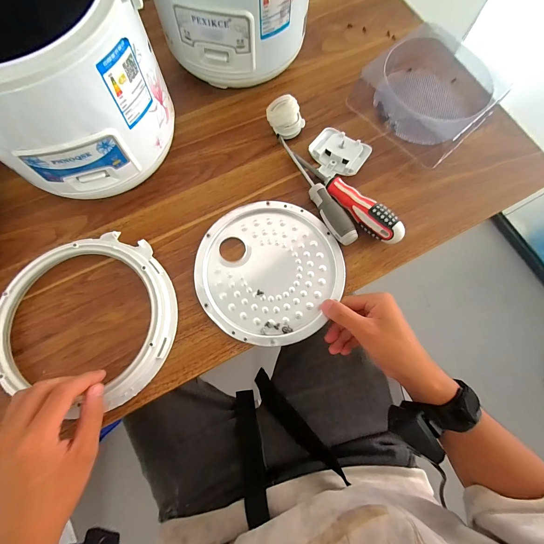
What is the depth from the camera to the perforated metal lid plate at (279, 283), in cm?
34.5
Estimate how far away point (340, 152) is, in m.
0.379
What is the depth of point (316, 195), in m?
0.354
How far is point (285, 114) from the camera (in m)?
0.367
